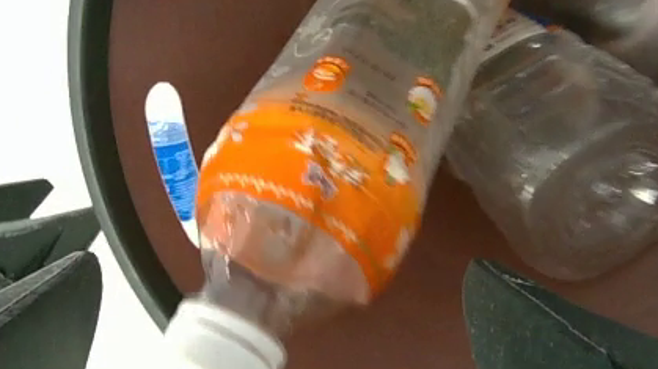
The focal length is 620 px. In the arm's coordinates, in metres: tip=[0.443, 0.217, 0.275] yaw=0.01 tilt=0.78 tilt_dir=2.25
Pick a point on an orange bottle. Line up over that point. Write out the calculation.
Orange bottle: at (358, 129)
Going straight down, the gripper lands at: (332, 233)
Offset right in the picture ~ -0.001 m
Offset up in the picture ~ 0.026 m
Picture right, in the arm's axes = (cos(yaw), sin(yaw)) = (cos(0.01), sin(0.01)) = (1.000, 0.010)
Picture up, in the arm's axes = (-sin(yaw), cos(yaw)) = (-0.010, 1.000)
Move = offset right * picture right + offset up * picture up = -0.001 * (1.000, 0.010) + 0.026 * (-0.010, 1.000) = (-0.001, 0.026) m
Goal = tip + move = (0.443, 0.217) + (-0.001, 0.026) = (0.442, 0.243) m
Length of the move = sqrt((-0.001)**2 + 0.026**2) = 0.026 m
Already lined up (within 0.02 m)? 0.026 >= 0.02, so no
